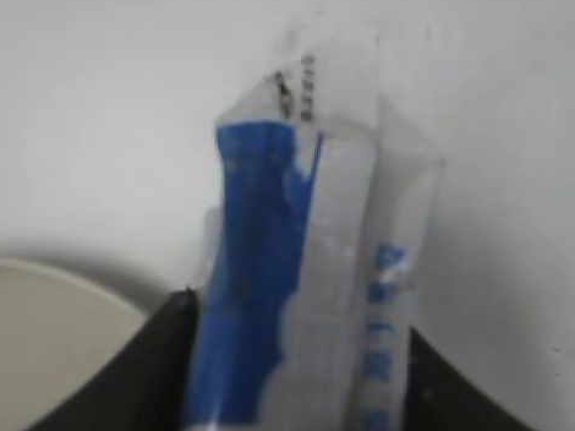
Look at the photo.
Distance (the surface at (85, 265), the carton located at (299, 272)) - 16.7 centimeters
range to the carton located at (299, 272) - 7.9 centimeters
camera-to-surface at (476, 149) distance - 23.7 centimeters
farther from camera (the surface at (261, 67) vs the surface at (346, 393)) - the surface at (261, 67)
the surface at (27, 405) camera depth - 21.6 centimeters
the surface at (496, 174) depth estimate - 23.8 centimeters
